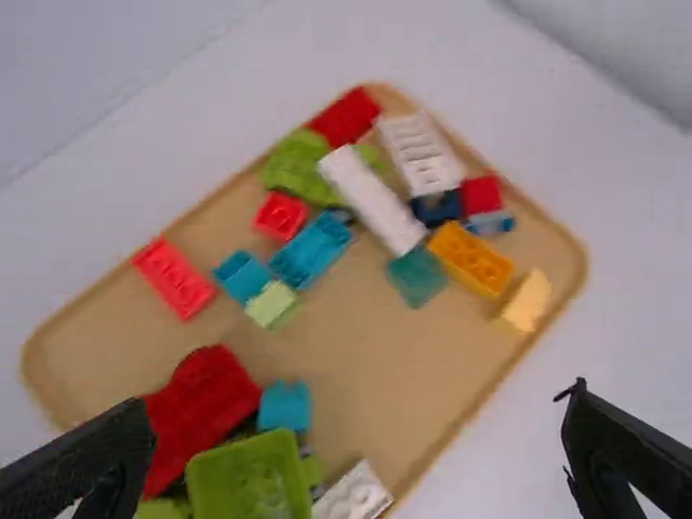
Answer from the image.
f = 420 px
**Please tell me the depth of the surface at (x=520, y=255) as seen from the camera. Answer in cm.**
35 centimetres

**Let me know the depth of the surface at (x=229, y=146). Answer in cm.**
38 centimetres

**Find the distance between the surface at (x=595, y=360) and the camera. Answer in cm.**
33 centimetres

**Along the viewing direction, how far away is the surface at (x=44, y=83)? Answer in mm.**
328 millimetres

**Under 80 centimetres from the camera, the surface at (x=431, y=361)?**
Yes

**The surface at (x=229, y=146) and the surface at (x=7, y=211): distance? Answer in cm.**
19 centimetres

